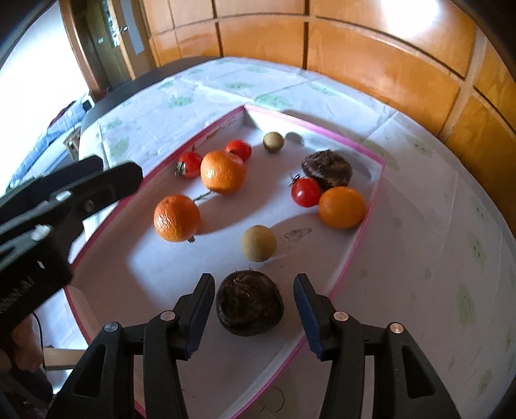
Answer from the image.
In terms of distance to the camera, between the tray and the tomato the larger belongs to the tomato.
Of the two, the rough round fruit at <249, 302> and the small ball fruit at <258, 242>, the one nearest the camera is the rough round fruit.
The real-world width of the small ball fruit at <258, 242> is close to 26mm.
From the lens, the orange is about 139mm away.
